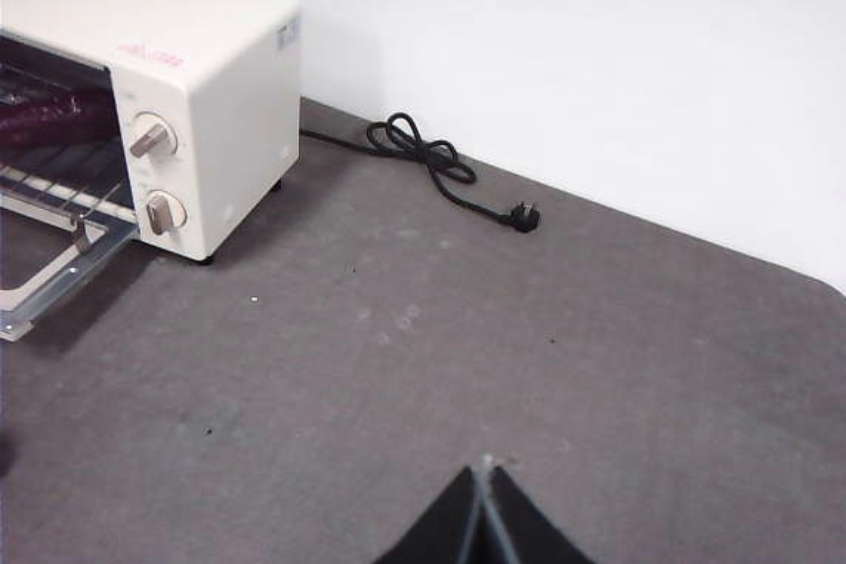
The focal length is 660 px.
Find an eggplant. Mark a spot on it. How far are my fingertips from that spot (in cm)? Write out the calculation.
Where the fingertips would meet: pixel (484, 481), depth ≈ 13.4 cm
Eggplant: pixel (70, 117), depth ≈ 59.1 cm
Forward = object depth - fingertip depth = 59.1 - 13.4 = 45.7 cm
Right of the fingertips ≈ -36.7 cm
Down from the fingertips ≈ -23.4 cm
Straight-line distance = √(forward² + right² + down²) = √(45.7² + (-36.7)² + (-23.4)²) = 63.1 cm
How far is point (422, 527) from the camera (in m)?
0.102
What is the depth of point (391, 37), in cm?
82.6
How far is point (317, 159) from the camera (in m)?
0.826
